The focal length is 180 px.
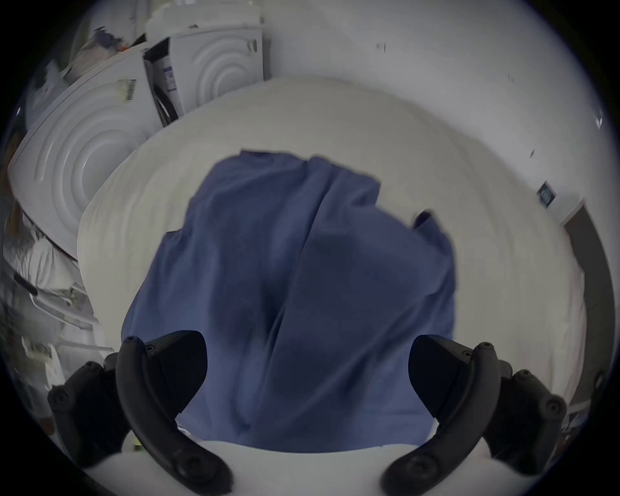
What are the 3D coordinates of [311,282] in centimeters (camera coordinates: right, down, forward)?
(0.1, 3.1, 16.7)

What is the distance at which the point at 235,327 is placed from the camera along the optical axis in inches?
5.60

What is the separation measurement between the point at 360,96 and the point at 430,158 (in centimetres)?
37.3

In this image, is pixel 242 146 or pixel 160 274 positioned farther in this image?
pixel 242 146

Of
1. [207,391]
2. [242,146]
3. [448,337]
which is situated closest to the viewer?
[207,391]

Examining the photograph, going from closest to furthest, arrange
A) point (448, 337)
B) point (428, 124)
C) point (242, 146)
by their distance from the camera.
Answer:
point (448, 337) → point (242, 146) → point (428, 124)

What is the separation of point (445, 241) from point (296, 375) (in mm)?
231

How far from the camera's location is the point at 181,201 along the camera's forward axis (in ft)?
0.695

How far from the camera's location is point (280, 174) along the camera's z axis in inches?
8.82

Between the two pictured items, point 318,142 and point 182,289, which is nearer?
point 182,289

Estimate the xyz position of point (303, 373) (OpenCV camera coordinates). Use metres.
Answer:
(-0.006, 0.103, 0.129)

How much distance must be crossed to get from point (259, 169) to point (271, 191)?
49 millimetres

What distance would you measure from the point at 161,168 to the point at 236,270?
11.29 inches

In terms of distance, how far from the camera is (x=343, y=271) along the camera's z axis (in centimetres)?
17.5

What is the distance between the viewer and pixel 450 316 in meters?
0.155

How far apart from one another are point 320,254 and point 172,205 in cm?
22.1

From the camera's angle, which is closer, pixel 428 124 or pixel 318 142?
pixel 318 142

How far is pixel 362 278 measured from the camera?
0.172 m

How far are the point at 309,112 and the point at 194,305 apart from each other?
431 millimetres

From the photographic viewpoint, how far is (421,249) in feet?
0.630

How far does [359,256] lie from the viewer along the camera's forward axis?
0.181m

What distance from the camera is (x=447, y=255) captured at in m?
0.190

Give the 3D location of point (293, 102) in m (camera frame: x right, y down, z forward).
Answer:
(-0.044, -0.386, 0.380)
